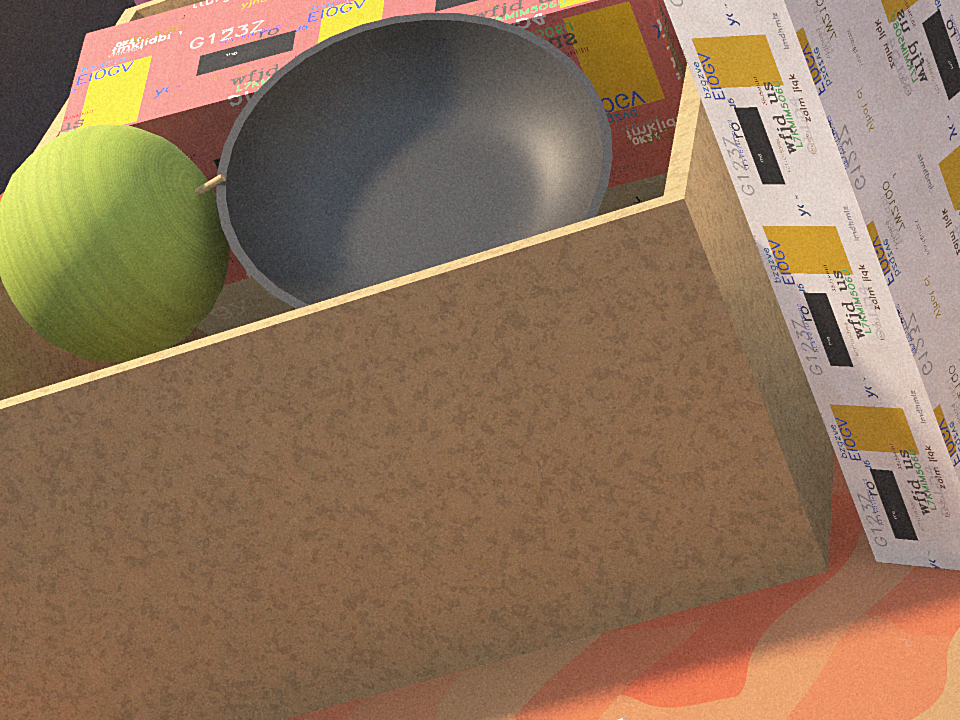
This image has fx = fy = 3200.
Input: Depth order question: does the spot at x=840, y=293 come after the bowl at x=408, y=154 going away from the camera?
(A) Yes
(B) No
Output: (B)
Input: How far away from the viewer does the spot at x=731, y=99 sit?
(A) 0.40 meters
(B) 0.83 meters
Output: (B)
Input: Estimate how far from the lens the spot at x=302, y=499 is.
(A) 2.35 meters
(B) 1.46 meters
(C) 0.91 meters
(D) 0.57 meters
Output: (C)
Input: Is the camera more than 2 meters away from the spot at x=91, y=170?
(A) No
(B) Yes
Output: (A)
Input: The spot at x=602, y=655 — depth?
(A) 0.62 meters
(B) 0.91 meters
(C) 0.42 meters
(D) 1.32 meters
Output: (B)
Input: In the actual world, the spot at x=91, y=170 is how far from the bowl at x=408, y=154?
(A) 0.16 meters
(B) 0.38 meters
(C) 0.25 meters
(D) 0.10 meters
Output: (D)
